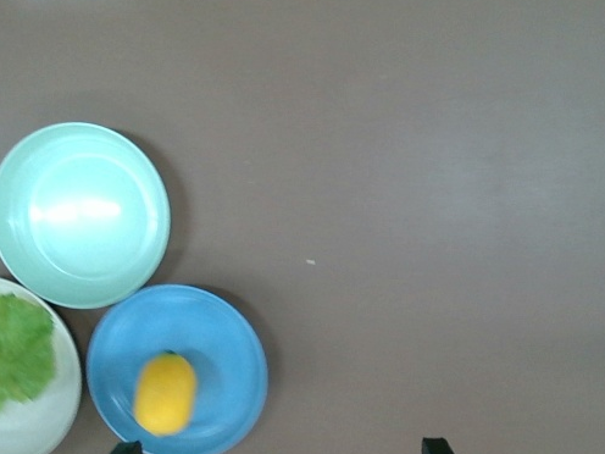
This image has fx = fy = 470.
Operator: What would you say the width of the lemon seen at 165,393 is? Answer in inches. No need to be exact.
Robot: Somewhere near 2 in.
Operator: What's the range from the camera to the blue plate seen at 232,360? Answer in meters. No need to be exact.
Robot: It's roughly 0.52 m from the lens.
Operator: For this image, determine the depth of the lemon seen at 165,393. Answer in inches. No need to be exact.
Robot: Approximately 19 in.
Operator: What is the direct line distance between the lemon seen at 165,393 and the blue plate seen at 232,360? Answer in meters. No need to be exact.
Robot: It's about 0.08 m.
